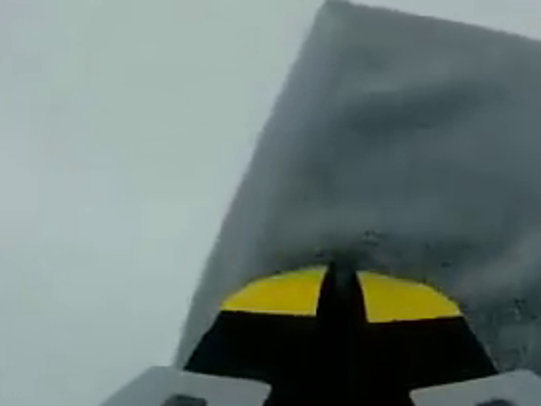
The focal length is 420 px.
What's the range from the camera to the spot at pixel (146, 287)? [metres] 0.131 meters
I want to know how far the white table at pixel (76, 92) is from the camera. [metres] 0.176 meters
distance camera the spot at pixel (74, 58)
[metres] 0.189 meters
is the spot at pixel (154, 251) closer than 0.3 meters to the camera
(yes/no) yes
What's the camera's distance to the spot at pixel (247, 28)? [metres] 0.196 meters
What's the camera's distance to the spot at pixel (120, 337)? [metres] 0.122 meters
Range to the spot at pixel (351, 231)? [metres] 0.134 meters
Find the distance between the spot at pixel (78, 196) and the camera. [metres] 0.149 meters
